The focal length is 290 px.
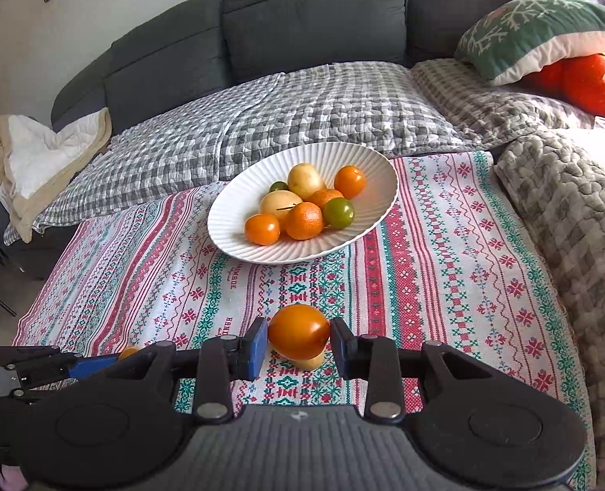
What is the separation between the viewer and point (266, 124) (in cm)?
44.1

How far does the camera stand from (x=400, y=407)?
0.056m

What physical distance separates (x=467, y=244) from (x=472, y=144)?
153 millimetres

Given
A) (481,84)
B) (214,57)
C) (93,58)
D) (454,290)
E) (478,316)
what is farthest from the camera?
(93,58)

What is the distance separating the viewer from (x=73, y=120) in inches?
38.33

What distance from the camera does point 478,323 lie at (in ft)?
0.624

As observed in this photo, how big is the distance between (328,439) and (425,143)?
1.178ft

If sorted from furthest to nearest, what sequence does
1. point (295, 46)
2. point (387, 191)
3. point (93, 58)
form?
1. point (93, 58)
2. point (295, 46)
3. point (387, 191)

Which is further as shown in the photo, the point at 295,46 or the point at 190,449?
the point at 295,46

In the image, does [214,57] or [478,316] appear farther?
[214,57]

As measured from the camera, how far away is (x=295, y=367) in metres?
0.212

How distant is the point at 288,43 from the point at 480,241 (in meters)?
0.764

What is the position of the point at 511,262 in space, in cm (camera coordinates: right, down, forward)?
(18.2, 1.3, 20.9)

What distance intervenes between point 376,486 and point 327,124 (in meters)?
0.421

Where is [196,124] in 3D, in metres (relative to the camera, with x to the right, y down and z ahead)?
(-0.210, -0.244, 0.529)

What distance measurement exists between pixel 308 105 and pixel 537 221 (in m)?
0.375

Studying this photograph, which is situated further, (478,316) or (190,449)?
(478,316)

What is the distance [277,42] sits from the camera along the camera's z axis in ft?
2.319

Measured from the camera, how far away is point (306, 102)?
1.535 feet

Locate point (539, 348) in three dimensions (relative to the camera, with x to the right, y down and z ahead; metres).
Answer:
(0.176, 0.073, 0.154)

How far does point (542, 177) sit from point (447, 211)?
0.397 feet

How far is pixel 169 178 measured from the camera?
0.457 meters

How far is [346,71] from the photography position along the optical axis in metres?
0.629
